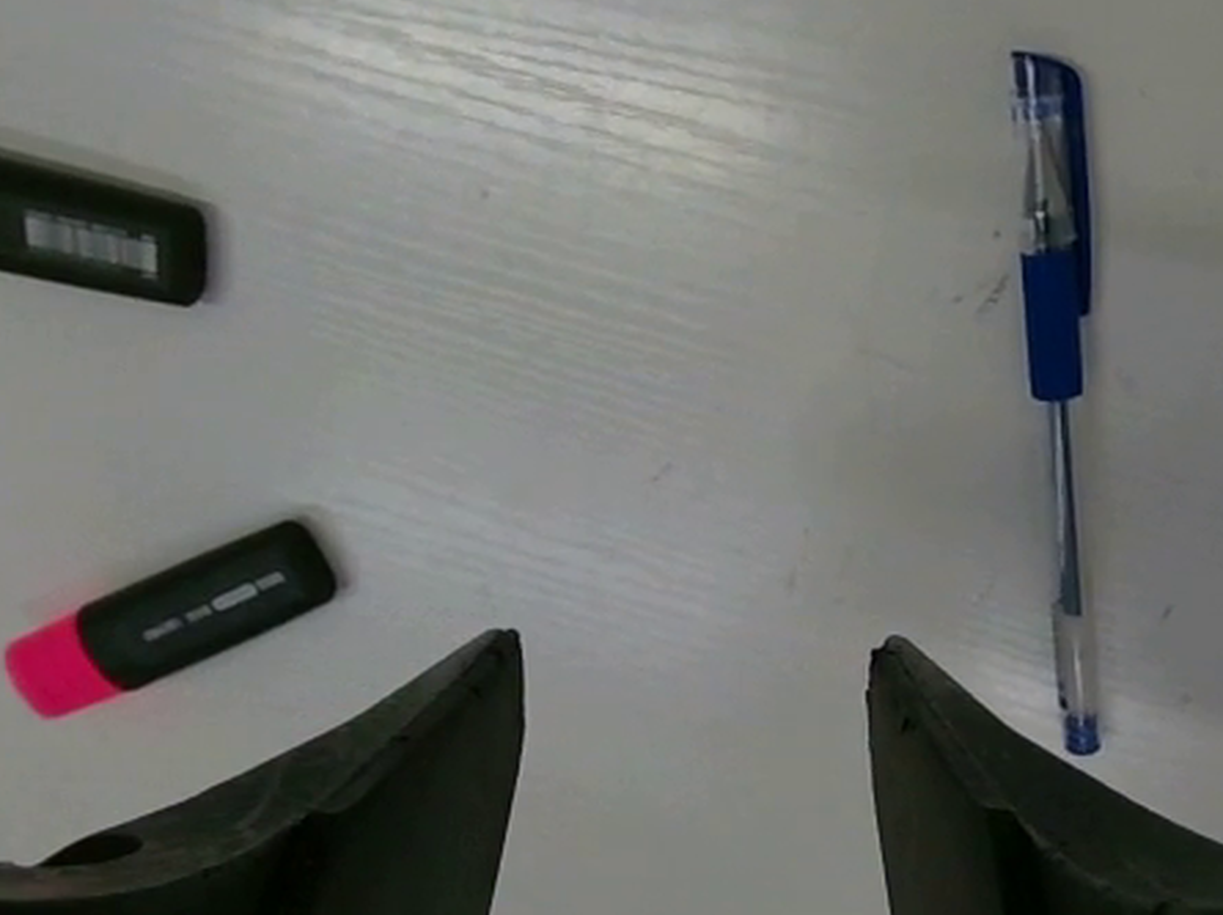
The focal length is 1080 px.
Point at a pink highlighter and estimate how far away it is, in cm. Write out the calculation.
Pixel: (210, 603)
Edges: (152, 579), (187, 662)
Apparent size = √((187 - 152)² + (662 - 579)²) = 90 px
True size ≈ 2.4 cm
Distance from the camera = focal length · true size / apparent size = 1080 · 2.4 / 90 = 28.8 cm
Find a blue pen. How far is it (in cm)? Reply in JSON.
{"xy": [1048, 86], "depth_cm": 19.9}
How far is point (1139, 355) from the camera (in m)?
0.216
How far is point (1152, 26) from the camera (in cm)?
19.4
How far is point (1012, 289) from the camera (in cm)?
21.6
